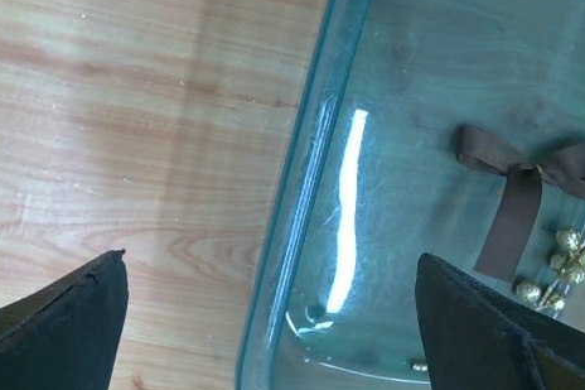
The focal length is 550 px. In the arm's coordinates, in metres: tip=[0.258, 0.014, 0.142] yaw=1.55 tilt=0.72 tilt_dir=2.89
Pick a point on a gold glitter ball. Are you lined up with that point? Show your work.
Gold glitter ball: pixel (566, 235)
Where the gripper would land if lowered vertically: (216, 183)
Offset right in the image ≈ 0.206 m
Offset up in the image ≈ -0.034 m
Image right, in the arm's axes = (cos(yaw), sin(yaw)) = (cos(1.55), sin(1.55)) = (0.021, 1.000)
Image up, in the arm's axes = (-sin(yaw), cos(yaw)) = (-1.000, 0.021)
Move = offset right × image right + offset up × image up = 0.206 × (0.021, 1.000) + (-0.034) × (-1.000, 0.021) = (0.038, 0.205) m
Goal = tip + move = (0.258, 0.014) + (0.038, 0.205) = (0.296, 0.219) m
Length of the move = √(0.038² + 0.205²) = 0.208 m
Lined up (within 0.02 m)? 0.208 ≥ 0.02, so no
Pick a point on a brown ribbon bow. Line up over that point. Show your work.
Brown ribbon bow: pixel (578, 168)
Where the gripper would land if lowered vertically: (216, 183)
Offset right in the image ≈ 0.202 m
Offset up in the image ≈ 0.007 m
Image right, in the arm's axes = (cos(yaw), sin(yaw)) = (cos(1.55), sin(1.55)) = (0.021, 1.000)
Image up, in the arm's axes = (-sin(yaw), cos(yaw)) = (-1.000, 0.021)
Move = offset right × image right + offset up × image up = 0.202 × (0.021, 1.000) + 0.007 × (-1.000, 0.021) = (-0.003, 0.202) m
Goal = tip + move = (0.258, 0.014) + (-0.003, 0.202) = (0.255, 0.216) m
Length of the move = √((-0.003)² + 0.202²) = 0.202 m
Already lined up (within 0.02 m)? 0.202 ≥ 0.02, so no
